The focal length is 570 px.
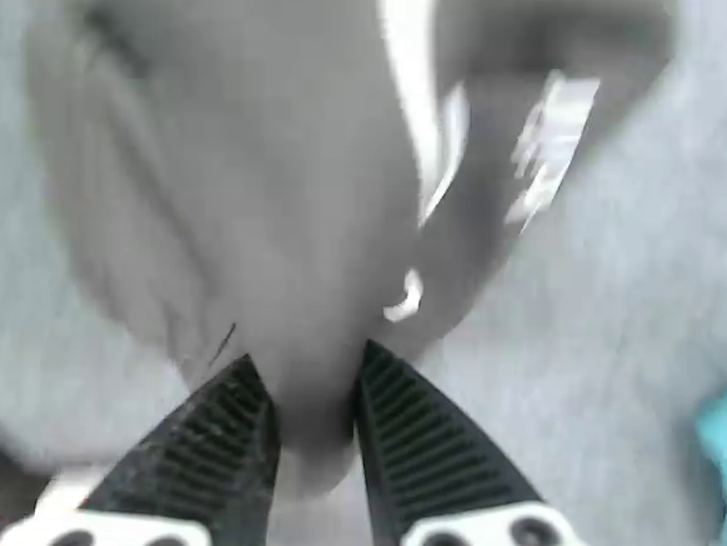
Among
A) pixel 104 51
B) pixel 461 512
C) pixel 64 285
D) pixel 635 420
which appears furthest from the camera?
pixel 635 420

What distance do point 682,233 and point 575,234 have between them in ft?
0.124

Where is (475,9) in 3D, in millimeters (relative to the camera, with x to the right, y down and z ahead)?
(29, -70, 151)

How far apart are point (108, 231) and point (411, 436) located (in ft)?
0.436

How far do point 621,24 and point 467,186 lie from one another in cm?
6.1

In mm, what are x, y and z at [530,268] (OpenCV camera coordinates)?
(60, -2, 205)

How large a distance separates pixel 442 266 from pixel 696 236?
3.70 inches

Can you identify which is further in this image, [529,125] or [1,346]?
[1,346]

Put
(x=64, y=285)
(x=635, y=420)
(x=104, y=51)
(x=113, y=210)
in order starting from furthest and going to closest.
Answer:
(x=635, y=420) > (x=64, y=285) > (x=113, y=210) > (x=104, y=51)

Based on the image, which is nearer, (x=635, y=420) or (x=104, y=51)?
(x=104, y=51)

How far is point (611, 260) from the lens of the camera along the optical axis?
0.205m

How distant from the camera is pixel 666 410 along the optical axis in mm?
232

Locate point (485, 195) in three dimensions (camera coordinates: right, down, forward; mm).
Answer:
(37, -24, 173)

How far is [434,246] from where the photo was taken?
17.8 cm

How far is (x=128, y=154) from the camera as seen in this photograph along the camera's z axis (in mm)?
164

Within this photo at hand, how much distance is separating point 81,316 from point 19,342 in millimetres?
28

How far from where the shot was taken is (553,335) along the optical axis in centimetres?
21.7

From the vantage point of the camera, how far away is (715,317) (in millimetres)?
215

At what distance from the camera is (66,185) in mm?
185

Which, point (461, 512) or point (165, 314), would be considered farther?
point (165, 314)

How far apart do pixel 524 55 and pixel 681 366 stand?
0.141 m

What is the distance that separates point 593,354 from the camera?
0.221 meters

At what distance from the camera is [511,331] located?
216mm
